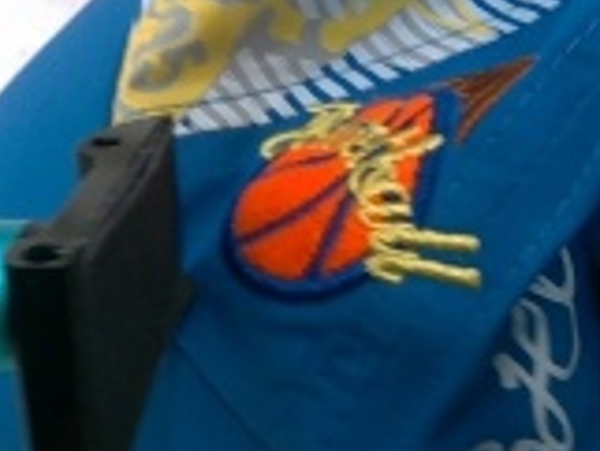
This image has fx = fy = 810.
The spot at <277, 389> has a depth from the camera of 9.6 cm.
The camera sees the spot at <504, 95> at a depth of 9.8 cm.
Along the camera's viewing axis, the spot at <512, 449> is 11.2 cm out.
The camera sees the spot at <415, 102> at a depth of 12.1 cm.
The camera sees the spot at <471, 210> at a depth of 10.4 cm.
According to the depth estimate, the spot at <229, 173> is 10.6 cm from the camera.
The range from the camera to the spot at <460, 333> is 11.1 cm.
